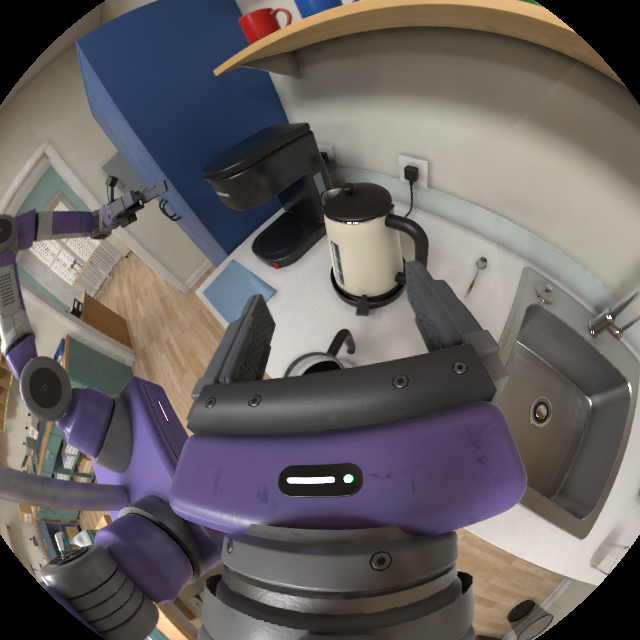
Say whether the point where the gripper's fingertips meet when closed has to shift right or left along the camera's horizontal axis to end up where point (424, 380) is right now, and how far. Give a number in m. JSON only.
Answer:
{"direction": "right", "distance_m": 0.018}

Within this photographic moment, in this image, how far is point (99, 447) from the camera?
0.738 feet

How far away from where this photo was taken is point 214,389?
0.075 meters

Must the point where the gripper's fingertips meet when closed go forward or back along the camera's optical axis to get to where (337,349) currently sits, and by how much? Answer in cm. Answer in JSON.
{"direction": "forward", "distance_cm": 18.7}

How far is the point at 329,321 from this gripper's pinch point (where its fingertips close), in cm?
35.4

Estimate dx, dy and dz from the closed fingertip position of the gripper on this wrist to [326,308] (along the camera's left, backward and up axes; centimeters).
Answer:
(-0.4, -37.1, 1.0)

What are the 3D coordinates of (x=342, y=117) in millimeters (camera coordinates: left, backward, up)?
(-63, -477, 570)

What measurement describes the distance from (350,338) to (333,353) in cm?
5.0

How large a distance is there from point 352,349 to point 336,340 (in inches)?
3.30

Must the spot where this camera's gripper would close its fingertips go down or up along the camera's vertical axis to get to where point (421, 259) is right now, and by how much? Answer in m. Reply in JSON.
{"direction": "up", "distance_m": 0.082}

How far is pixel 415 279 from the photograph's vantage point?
119 mm

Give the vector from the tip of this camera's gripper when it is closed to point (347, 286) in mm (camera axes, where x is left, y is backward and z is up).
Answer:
(-46, -318, 52)

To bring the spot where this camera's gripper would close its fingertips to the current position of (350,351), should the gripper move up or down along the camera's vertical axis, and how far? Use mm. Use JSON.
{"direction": "down", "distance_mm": 74}

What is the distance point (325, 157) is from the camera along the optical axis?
0.633m

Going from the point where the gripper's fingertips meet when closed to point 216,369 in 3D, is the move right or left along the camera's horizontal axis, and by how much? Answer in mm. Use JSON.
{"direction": "left", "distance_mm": 58}

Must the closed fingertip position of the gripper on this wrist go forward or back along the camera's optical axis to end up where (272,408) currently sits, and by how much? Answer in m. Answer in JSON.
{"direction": "back", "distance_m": 0.090}

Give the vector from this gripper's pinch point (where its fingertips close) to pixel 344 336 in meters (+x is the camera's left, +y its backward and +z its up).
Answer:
(-0.027, -0.195, -0.041)

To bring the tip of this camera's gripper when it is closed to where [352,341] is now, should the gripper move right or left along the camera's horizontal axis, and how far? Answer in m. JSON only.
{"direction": "right", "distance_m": 0.044}

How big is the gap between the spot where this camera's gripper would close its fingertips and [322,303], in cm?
38.1
